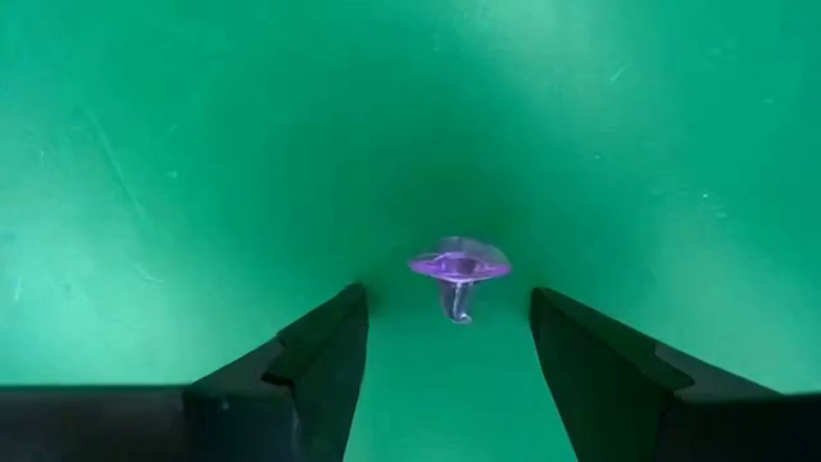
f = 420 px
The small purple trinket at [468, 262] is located 0.6 inches from the end effector's fingertips.
